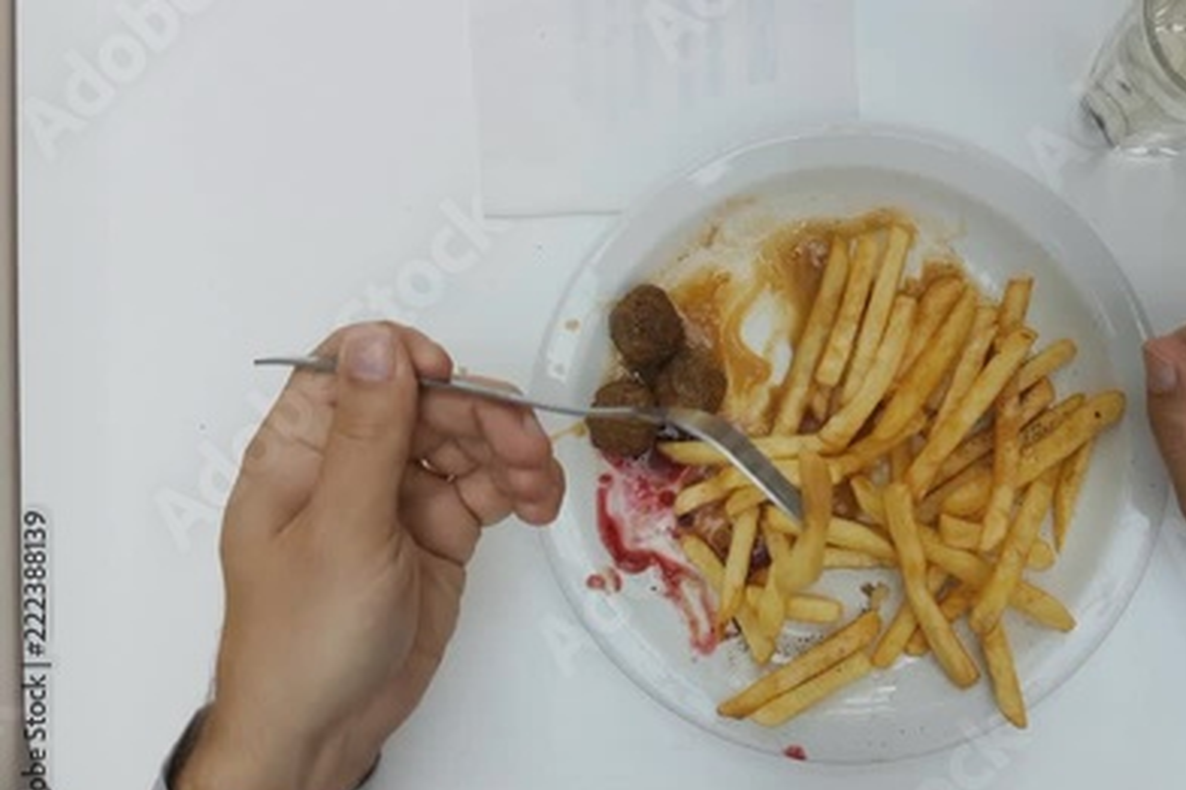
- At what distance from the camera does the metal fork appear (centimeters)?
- I'd say 80.6 centimetres.
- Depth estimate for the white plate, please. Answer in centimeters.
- Close to 85.4 centimetres.
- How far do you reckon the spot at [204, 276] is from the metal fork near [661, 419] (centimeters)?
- Roughly 19.0 centimetres.
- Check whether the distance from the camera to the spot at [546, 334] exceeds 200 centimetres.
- no
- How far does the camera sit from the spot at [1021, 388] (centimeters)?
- 83.2 centimetres, roughly.
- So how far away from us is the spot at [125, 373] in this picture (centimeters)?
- That's 85.1 centimetres.
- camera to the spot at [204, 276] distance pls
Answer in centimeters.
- That's 85.2 centimetres.
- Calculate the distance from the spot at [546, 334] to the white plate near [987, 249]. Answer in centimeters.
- roughly 17.1 centimetres
